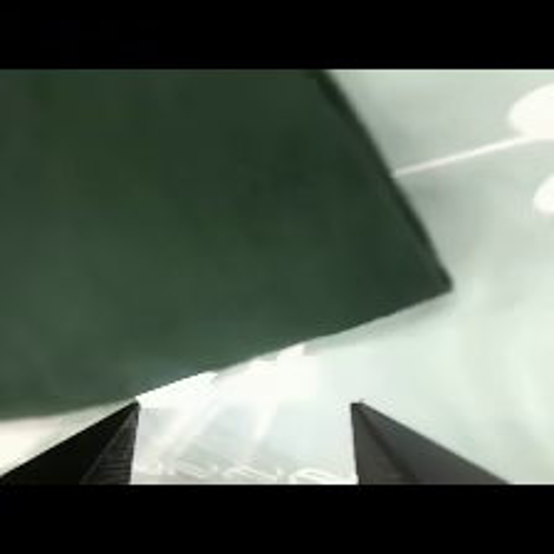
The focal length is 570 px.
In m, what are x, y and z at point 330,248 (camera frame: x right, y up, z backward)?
(0.028, 0.019, -0.177)

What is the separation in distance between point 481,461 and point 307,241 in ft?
0.340

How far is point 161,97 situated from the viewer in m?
0.173

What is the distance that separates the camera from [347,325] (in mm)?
195

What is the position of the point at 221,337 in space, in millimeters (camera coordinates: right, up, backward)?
(-8, -12, -222)

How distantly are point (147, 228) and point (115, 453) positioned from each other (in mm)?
80

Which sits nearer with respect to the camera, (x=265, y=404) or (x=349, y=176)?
(x=349, y=176)

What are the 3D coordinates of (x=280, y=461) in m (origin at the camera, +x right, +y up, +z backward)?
(0.018, -0.069, -0.256)

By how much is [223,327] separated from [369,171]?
0.086 meters

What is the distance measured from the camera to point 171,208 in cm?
19.3

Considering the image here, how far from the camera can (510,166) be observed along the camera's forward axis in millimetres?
149

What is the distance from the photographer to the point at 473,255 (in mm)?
166

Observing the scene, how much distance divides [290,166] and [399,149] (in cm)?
3.1

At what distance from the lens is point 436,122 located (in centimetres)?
15.1

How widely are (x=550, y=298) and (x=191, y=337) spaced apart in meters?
0.127

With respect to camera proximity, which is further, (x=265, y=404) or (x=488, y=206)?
(x=265, y=404)

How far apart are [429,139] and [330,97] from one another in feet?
0.096

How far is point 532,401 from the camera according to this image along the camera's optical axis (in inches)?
7.18

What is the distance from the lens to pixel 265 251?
0.188 m

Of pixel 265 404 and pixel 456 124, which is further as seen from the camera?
pixel 265 404

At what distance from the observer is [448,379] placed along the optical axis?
0.193 metres
